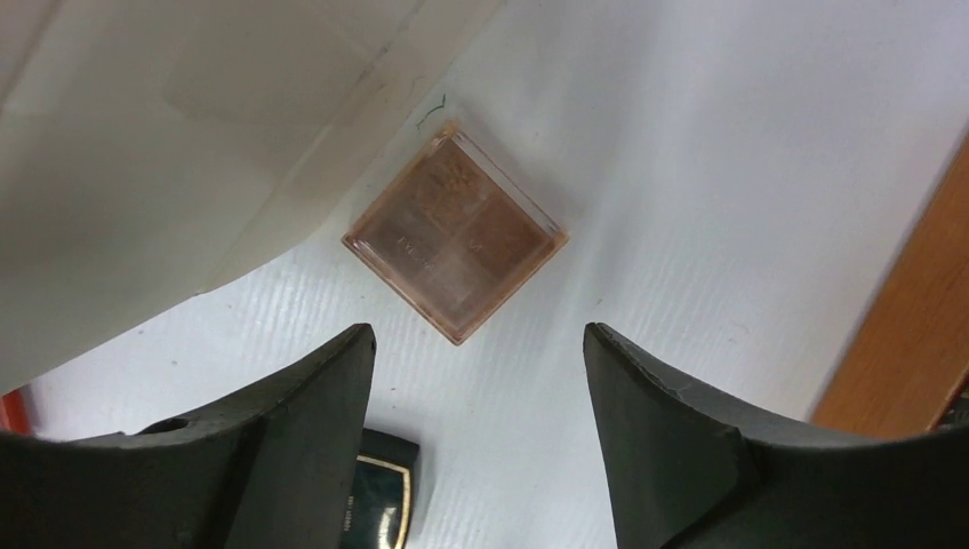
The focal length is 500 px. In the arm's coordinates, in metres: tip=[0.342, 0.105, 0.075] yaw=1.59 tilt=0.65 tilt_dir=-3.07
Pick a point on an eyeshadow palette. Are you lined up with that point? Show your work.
Eyeshadow palette: at (453, 235)
Going straight down, the gripper lands at: (484, 280)
Error right in the image ≈ -0.013 m
Error up in the image ≈ 0.019 m
Image right, in the arm's axes = (cos(yaw), sin(yaw)) = (cos(1.59), sin(1.59)) = (-0.019, 1.000)
Image up, in the arm's axes = (-sin(yaw), cos(yaw)) = (-1.000, -0.019)
Move = error right × image right + error up × image up = -0.013 × (-0.019, 1.000) + 0.019 × (-1.000, -0.019) = (-0.019, -0.013) m
Goal = tip + move = (0.342, 0.105) + (-0.019, -0.013) = (0.323, 0.092) m
Length of the move = √((-0.019)² + (-0.013)²) = 0.023 m
Lined up (within 0.02 m)? 0.023 ≥ 0.02, so no
